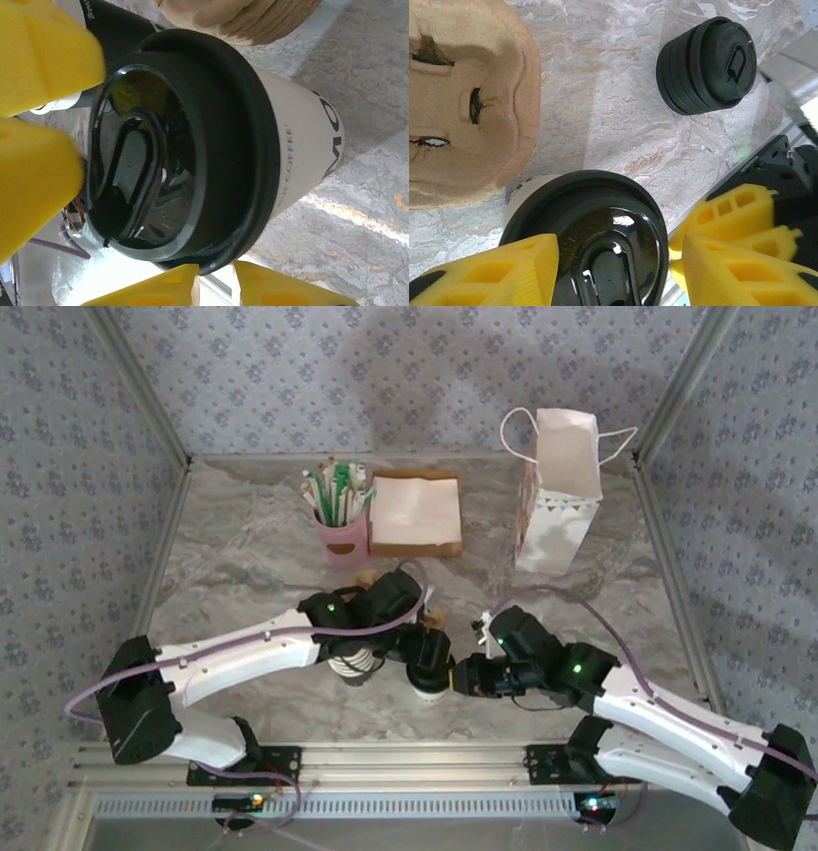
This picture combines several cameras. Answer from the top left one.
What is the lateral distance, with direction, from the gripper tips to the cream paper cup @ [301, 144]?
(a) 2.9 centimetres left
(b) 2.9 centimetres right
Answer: (b)
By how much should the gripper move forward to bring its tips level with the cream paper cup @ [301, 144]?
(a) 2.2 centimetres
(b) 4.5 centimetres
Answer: (a)
